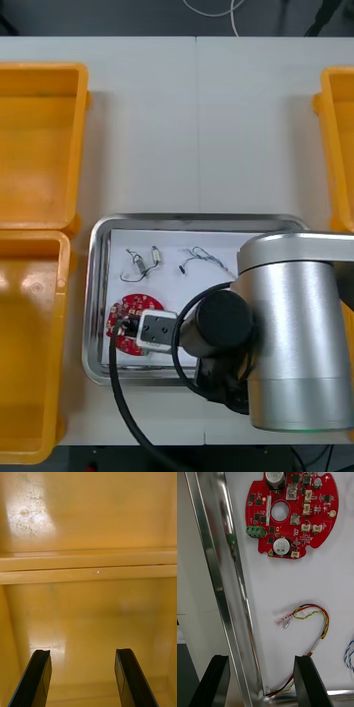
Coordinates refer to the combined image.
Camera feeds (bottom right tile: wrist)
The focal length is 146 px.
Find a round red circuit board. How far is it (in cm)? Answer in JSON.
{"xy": [291, 512], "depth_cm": 14.2}
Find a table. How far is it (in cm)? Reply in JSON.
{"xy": [191, 582], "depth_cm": 18.0}
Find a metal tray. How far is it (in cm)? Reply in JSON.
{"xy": [217, 563], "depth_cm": 14.0}
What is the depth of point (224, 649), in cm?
20.5
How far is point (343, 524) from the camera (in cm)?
15.1
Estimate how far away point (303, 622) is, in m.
0.18
